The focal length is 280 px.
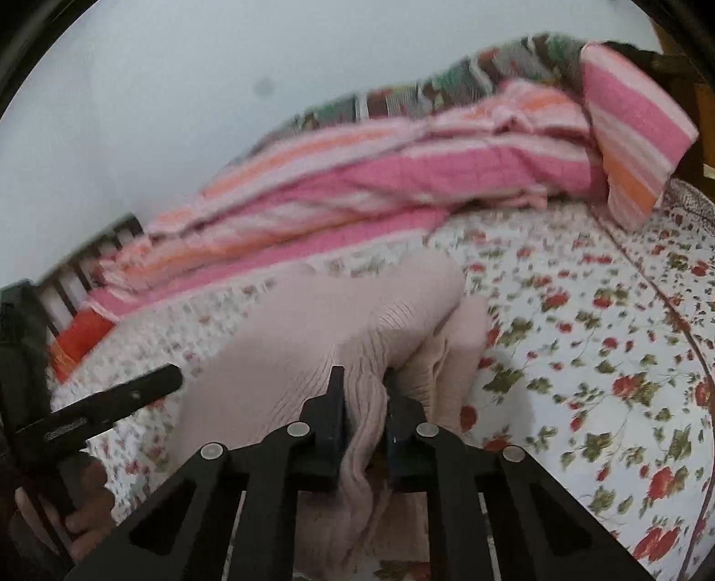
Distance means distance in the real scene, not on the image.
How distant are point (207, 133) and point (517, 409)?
3.402 feet

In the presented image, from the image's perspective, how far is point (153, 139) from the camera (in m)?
0.82

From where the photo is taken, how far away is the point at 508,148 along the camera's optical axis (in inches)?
13.83

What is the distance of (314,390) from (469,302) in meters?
0.13

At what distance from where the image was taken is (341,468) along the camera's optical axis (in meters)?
0.07

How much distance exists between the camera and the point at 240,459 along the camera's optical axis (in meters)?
0.07

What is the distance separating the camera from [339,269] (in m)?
0.42

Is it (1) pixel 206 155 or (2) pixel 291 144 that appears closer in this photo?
(2) pixel 291 144

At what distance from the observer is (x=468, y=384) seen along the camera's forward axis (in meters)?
0.15

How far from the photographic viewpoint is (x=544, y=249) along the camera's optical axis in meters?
0.28

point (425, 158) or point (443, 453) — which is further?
point (425, 158)

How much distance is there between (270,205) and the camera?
0.51m

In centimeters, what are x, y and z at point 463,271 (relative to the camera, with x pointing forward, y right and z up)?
(29.7, 11.8, 2.2)

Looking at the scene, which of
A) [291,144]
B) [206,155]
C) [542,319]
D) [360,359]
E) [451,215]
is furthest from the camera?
[206,155]

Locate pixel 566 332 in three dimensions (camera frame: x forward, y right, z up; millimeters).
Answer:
(164, 154, -29)

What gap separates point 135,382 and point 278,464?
0.429 ft

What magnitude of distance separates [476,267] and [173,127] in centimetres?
112.4

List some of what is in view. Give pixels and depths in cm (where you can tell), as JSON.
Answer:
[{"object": "sheet", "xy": [585, 340], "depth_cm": 15.0}, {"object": "sweater", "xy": [312, 331]}]
